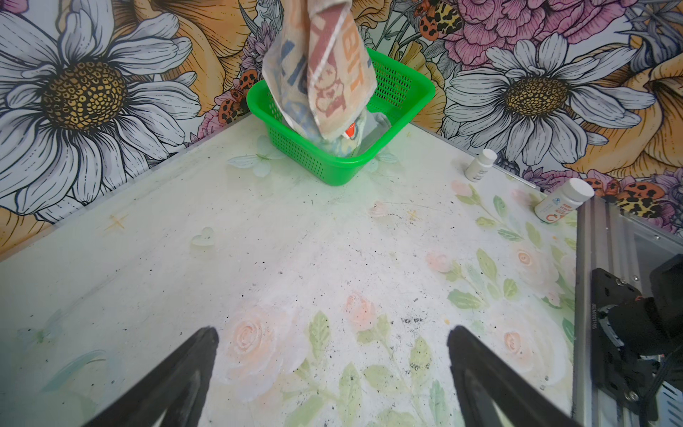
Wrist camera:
- the cloth at <318, 72> lateral position vs fingertips (mm): left: 14
- jaw tips to the cloth at <318, 72> forward along the gripper's axis (mm): 294
- vertical error from the gripper axis to the cloth at <318, 72>, wrist view (mm): up: 93
